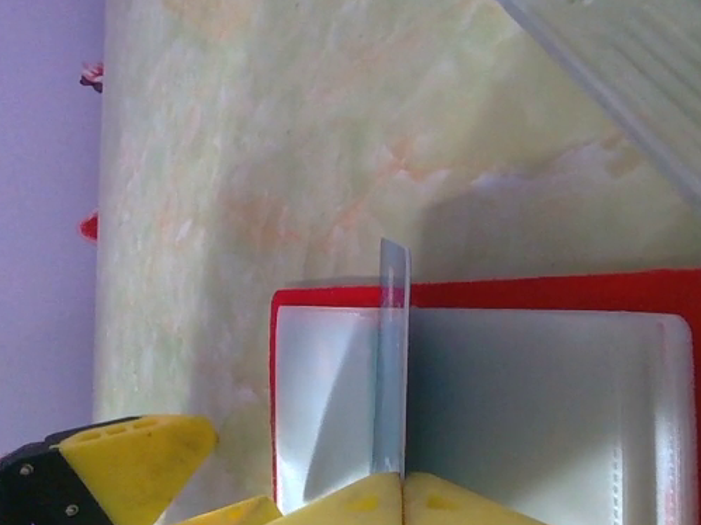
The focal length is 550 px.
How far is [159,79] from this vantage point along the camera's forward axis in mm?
383

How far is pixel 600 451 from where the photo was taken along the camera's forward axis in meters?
0.087

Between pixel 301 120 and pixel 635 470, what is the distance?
0.161 metres

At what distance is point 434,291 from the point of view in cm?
13.1

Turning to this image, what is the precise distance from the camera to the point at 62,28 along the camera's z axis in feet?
2.110

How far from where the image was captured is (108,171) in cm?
52.7

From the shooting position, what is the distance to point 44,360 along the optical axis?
0.616 meters

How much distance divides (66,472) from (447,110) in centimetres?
21.2

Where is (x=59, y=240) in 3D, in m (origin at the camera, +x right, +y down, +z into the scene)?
(-0.321, -0.023, 0.631)

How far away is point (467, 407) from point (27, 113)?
0.658 m

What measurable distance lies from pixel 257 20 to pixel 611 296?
206mm

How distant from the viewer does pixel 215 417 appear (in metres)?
0.261

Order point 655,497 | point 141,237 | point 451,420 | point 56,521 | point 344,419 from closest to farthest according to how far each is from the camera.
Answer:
point 655,497 < point 451,420 < point 344,419 < point 56,521 < point 141,237

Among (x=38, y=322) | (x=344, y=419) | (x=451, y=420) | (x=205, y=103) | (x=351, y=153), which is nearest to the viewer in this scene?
(x=451, y=420)

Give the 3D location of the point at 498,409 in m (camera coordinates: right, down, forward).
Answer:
(0.030, 0.029, 0.107)

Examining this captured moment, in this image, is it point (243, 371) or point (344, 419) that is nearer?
point (344, 419)

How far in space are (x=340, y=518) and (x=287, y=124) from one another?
0.542 feet

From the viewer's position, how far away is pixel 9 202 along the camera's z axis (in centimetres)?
60.8

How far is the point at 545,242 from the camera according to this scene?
108mm

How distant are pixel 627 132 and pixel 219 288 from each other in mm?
205

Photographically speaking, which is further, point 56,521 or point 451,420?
point 56,521

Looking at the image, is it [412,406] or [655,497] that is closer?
[655,497]

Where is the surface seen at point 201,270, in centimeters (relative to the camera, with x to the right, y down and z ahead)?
(-7.6, 0.4, 29.0)
